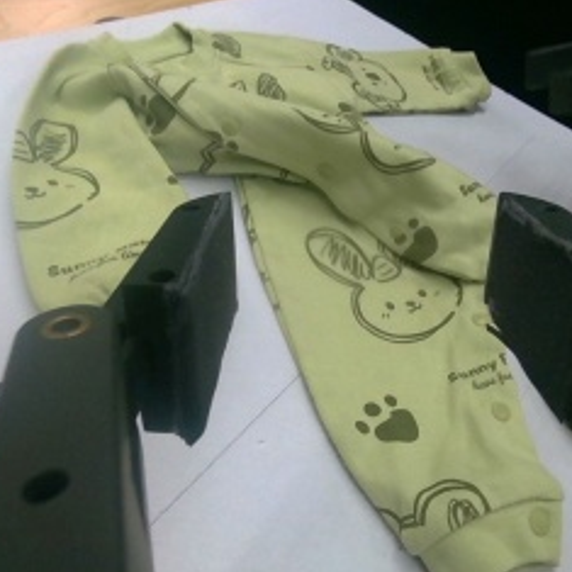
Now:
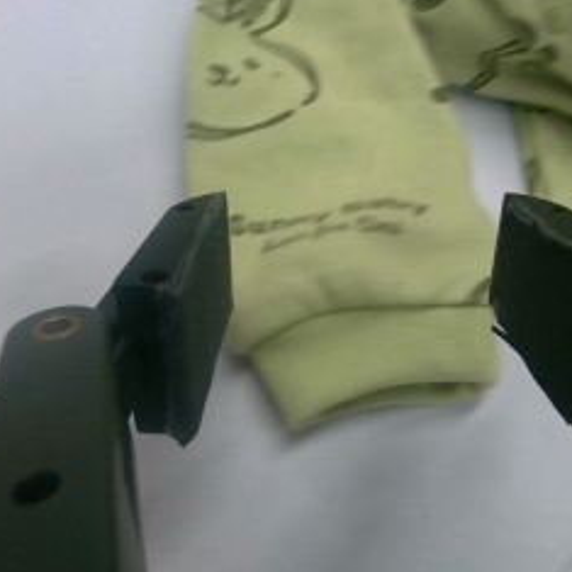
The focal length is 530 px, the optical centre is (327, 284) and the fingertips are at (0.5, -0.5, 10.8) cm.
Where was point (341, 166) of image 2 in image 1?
[117, 229]
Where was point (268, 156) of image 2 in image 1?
[70, 232]
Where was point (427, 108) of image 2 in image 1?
[166, 188]
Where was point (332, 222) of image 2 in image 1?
[108, 257]
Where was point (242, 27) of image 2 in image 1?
[46, 162]
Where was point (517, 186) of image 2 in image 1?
[239, 222]
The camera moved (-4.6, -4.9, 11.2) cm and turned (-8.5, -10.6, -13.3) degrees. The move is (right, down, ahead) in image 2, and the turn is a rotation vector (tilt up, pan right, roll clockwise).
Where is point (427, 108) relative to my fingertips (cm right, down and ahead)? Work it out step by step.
Match in image 1: (166, 188)
Lens distortion: small
With the camera's turn undone = (166, 188) rotated by (8.5, 10.6, 13.3) degrees = (299, 85)
Parallax in x = 299 - 427 = -128 px
Pixels from centre = 299 - 327 = -28 px
Depth = (focal length × move right - pixels from centre × move ahead) / parallax = (530 × (-4.6) - (-28) × 11.2) / (-128) = (-2438 - (-313.6)) / (-128) = -2124.4 / (-128) = 16.6 cm
Right of the camera = (x - centre x) × depth / focal length = (427 - 327) × 16.6 / 530 = 3.1 cm
Down from the camera = (y - centre y) × depth / focal length = (108 - 284) × 16.6 / 530 = -5.5 cm
From the fingertips = (right, down, depth) - fingertips = (3.1, -5.5, 16.6) - (0.5, -0.5, 10.8) = (2.6, -5.0, 5.8) cm
Is that point where the fingertips would close? no
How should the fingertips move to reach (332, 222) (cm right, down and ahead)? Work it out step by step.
Match in image 1: (108, 257)
Lens distortion: small
With the camera's turn undone = (108, 257) rotated by (8.5, 10.6, 13.3) degrees = (232, 144)
Parallax in x = 232 - 332 = -100 px
Pixels from centre = 232 - 327 = -95 px
Depth = (focal length × move right - pixels from centre × move ahead) / parallax = (530 × (-4.6) - (-95) × 11.2) / (-100) = (-2438 - (-1064)) / (-100) = -1374 / (-100) = 13.7 cm
Right of the camera = (x - centre x) × depth / focal length = (332 - 327) × 13.7 / 530 = 0.1 cm
Down from the camera = (y - centre y) × depth / focal length = (222 - 284) × 13.7 / 530 = -1.6 cm
From the fingertips = (right, down, depth) - fingertips = (0.1, -1.6, 13.7) - (0.5, -0.5, 10.8) = (-0.4, -1.1, 2.9) cm
Is that point where the fingertips would close? no
